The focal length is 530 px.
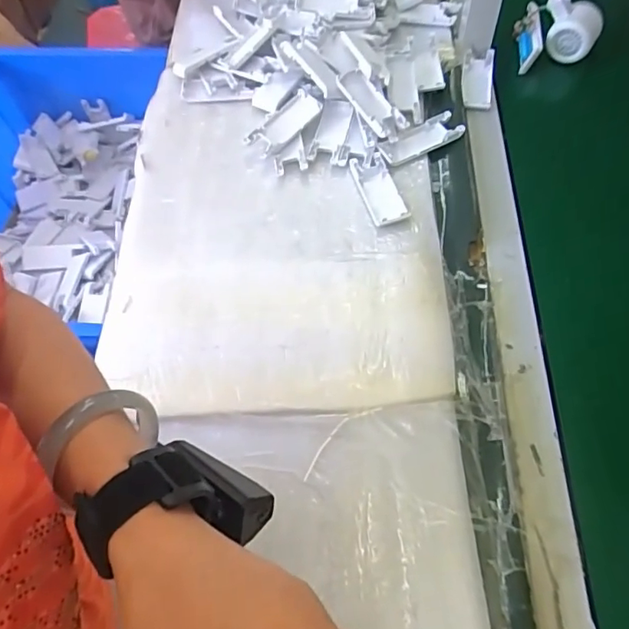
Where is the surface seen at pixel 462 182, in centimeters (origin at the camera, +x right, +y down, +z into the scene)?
(17.9, -15.9, 63.5)

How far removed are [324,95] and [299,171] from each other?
11.3cm

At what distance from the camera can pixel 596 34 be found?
0.733m

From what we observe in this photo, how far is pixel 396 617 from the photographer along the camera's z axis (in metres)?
0.415

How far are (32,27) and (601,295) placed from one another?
216.2 cm

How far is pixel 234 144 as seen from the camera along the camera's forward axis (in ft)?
2.174

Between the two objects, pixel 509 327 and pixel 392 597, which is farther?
pixel 509 327

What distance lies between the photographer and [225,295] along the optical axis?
554 mm

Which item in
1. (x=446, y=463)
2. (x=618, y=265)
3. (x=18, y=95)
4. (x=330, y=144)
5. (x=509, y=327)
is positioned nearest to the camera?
(x=446, y=463)

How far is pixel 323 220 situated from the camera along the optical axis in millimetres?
599

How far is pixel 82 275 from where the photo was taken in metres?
0.812

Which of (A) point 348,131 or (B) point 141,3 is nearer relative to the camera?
(A) point 348,131

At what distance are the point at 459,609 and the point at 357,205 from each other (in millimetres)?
412

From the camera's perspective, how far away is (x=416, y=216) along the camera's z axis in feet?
1.958

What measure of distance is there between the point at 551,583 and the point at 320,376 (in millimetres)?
256

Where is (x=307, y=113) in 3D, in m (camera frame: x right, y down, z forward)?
(-0.008, -0.256, 0.671)

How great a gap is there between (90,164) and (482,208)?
71.1cm

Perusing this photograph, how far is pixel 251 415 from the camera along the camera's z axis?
1.629ft

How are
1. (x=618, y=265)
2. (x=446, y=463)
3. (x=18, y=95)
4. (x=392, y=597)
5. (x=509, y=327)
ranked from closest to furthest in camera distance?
(x=392, y=597)
(x=446, y=463)
(x=509, y=327)
(x=618, y=265)
(x=18, y=95)

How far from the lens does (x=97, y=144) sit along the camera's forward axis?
1009mm

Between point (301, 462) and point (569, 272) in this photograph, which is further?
point (569, 272)

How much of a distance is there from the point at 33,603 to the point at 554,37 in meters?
0.849

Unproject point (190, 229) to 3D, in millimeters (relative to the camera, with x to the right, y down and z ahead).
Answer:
(-140, -96, 595)
